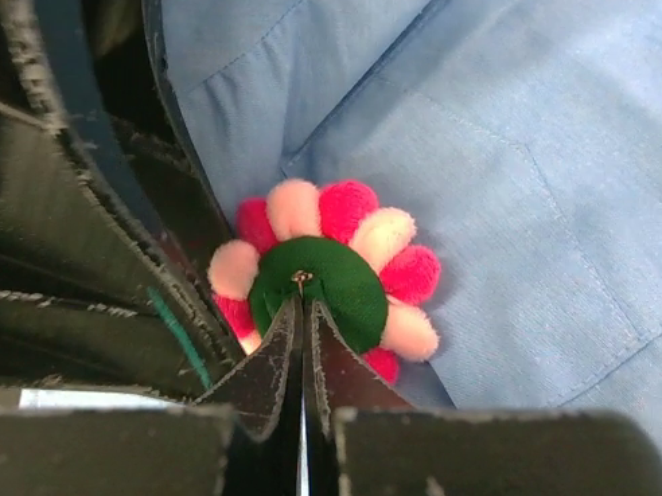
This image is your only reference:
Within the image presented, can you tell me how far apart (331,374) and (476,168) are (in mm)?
89

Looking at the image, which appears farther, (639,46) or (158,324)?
(639,46)

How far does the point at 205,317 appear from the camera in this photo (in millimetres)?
121

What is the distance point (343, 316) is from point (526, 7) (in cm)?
10.7

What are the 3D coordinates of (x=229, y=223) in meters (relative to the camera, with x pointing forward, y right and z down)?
(0.158, -0.031, -0.007)

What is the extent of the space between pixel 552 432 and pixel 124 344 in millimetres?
110

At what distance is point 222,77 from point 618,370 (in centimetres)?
13.1

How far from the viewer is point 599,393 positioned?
0.133 metres

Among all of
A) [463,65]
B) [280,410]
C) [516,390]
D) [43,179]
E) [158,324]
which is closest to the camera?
[280,410]

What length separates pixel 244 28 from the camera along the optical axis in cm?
15.1

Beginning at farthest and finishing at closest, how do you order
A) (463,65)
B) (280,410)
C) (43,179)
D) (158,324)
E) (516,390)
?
(463,65) → (516,390) → (158,324) → (43,179) → (280,410)

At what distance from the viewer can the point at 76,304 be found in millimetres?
113

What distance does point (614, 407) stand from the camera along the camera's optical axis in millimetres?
131

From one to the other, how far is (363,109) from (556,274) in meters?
0.080

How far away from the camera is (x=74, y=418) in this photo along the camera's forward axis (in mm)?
33

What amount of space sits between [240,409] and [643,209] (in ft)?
0.381

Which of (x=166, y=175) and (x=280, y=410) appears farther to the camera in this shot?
(x=166, y=175)

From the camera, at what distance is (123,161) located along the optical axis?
10.2 centimetres

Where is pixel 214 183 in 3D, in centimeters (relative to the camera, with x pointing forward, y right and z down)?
(15.6, -3.5, -1.9)

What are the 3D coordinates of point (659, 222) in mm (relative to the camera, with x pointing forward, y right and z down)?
(135, 83, -7)

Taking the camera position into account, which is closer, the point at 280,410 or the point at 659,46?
the point at 280,410

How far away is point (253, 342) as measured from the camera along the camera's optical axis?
0.160 meters

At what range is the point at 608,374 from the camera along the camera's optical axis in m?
0.133
